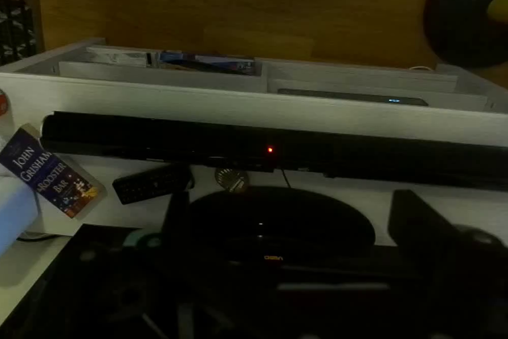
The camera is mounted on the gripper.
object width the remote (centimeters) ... 6.0
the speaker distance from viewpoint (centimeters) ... 62.4
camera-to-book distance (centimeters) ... 72.2
